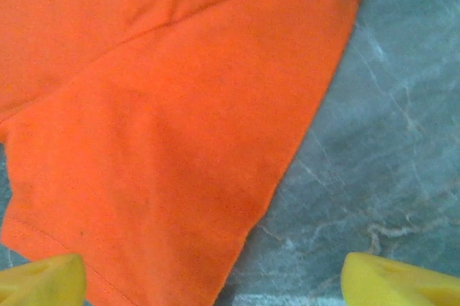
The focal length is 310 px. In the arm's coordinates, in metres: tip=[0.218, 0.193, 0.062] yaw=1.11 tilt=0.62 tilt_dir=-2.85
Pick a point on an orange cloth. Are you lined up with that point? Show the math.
Orange cloth: pixel (148, 96)
Where the gripper would land if lowered vertically: (260, 229)
Offset right in the picture ≈ -0.059 m
Offset up in the picture ≈ 0.063 m
Picture right, in the arm's axes = (cos(yaw), sin(yaw)) = (cos(1.11), sin(1.11)) = (0.445, 0.896)
Picture up, in the arm's axes = (-sin(yaw), cos(yaw)) = (-0.896, 0.445)
Move = offset right × picture right + offset up × picture up = -0.059 × (0.445, 0.896) + 0.063 × (-0.896, 0.445) = (-0.083, -0.025) m
Goal = tip + move = (0.218, 0.193) + (-0.083, -0.025) = (0.135, 0.168) m
Distance to move = √((-0.083)² + (-0.025)²) = 0.087 m
Lined up (within 0.02 m)? 0.087 ≥ 0.02, so no
